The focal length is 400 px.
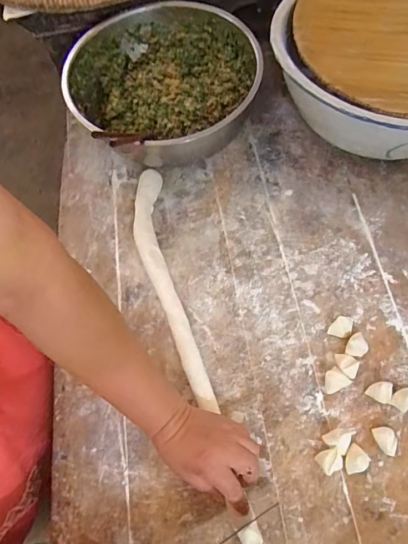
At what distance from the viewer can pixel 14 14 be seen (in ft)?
2.516

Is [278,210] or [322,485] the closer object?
[322,485]

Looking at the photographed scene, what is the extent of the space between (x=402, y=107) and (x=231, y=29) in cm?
34.0

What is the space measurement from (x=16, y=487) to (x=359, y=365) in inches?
17.82

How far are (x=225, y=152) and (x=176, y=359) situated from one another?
374 millimetres

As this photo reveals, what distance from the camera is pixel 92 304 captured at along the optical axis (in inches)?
14.52

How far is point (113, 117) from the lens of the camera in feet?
2.385

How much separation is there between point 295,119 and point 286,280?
0.330 meters

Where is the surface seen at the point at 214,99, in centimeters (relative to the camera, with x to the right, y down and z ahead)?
(2.3, -28.0, 68.2)

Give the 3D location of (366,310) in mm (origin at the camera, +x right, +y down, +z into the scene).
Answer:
(232, 55, 539)

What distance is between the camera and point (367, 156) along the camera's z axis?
656 millimetres

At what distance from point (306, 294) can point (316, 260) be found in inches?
2.29

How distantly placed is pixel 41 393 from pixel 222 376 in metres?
0.236

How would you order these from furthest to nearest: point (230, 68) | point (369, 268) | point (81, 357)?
point (230, 68)
point (369, 268)
point (81, 357)

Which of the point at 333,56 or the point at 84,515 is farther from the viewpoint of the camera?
the point at 333,56

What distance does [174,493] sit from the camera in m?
0.469

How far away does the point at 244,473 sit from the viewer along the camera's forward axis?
419 mm

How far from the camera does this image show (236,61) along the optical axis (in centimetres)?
71.7

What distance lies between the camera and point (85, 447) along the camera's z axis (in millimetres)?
508

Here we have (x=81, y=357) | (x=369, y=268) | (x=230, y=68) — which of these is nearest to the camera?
(x=81, y=357)

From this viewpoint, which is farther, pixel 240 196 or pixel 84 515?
pixel 240 196

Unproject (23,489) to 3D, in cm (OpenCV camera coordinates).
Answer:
(-22.5, 28.0, 52.0)

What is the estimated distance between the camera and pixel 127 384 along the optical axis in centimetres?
40.3
